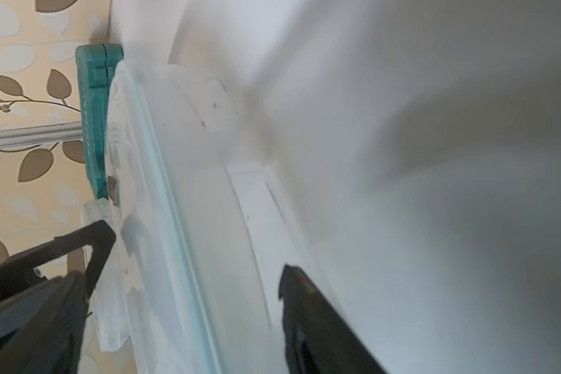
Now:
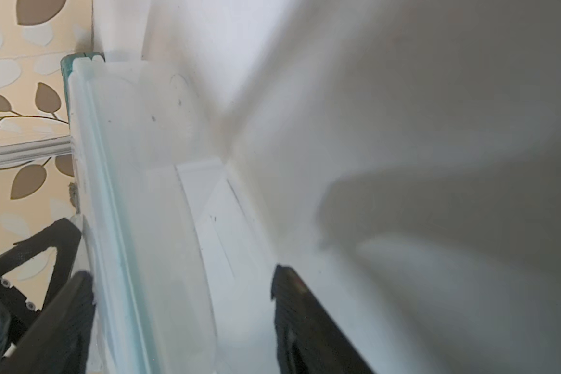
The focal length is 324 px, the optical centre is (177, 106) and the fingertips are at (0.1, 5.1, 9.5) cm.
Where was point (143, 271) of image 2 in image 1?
[204, 266]
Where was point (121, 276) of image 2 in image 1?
[184, 271]
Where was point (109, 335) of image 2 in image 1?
[170, 326]
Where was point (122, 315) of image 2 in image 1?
[185, 308]
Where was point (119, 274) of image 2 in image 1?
[180, 269]
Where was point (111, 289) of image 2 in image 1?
[172, 283]
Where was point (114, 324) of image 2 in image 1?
[176, 316]
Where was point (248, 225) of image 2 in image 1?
[284, 226]
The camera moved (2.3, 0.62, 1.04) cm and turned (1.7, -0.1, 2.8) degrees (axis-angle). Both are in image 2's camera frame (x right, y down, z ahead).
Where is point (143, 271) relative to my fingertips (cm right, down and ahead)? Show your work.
Same point in image 1: (204, 266)
Lens distortion: small
Corrected for the turn = (204, 266) rotated by (-1.7, 0.1, -2.8) degrees = (213, 277)
Parallax in x = 213 − 143 = 70 px
Pixels from centre = 213 − 177 = 36 px
Depth = (focal length × move right − pixels from centre × move ahead) ÷ parallax = (324 × 2.3 − 36 × 1.04) ÷ 70 = (745.2 − 37.44) ÷ 70 = 707.76 ÷ 70 = 10.1 cm
Right of the camera ≈ -1.1 cm
Down from the camera ≈ 4.8 cm
Offset = (right, down, depth) − fingertips = (-1.1, 4.8, 10.1) − (0.1, 5.1, 9.5) = (-1.2, -0.3, 0.6) cm
Is that point where the fingertips would close? maybe
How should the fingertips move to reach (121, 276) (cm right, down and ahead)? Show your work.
Same point in image 1: (184, 271)
Lens distortion: small
Corrected for the turn = (184, 271) rotated by (-1.7, 0.1, -2.8) degrees = (193, 283)
Parallax in x = 193 − 121 = 72 px
Pixels from centre = 193 − 177 = 16 px
Depth = (focal length × move right − pixels from centre × move ahead) ÷ parallax = (324 × 2.3 − 16 × 1.04) ÷ 72 = (745.2 − 16.64) ÷ 72 = 728.56 ÷ 72 = 10.1 cm
Right of the camera ≈ -1.7 cm
Down from the camera ≈ 4.9 cm
Offset = (right, down, depth) − fingertips = (-1.7, 4.9, 10.1) − (0.1, 5.1, 9.5) = (-1.8, -0.2, 0.6) cm
Is that point where the fingertips would close? maybe
